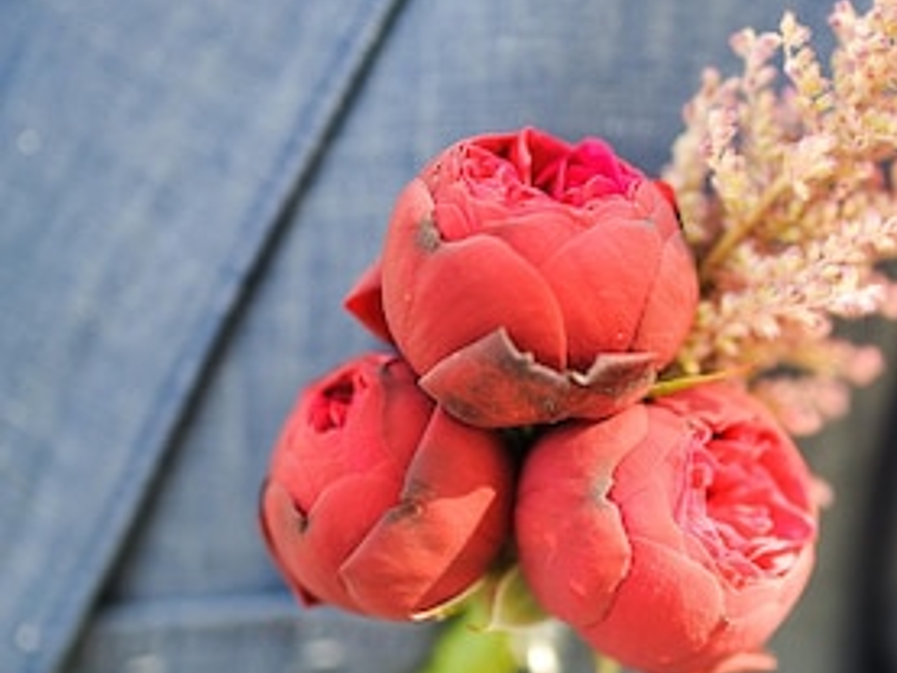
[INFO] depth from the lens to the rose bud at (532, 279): 22.7 cm
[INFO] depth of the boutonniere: 23.7 cm
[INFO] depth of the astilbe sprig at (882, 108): 24.7 cm
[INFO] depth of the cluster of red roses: 23.8 cm
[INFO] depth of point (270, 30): 29.9 cm
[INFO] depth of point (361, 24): 29.6 cm
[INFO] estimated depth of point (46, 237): 30.2 cm
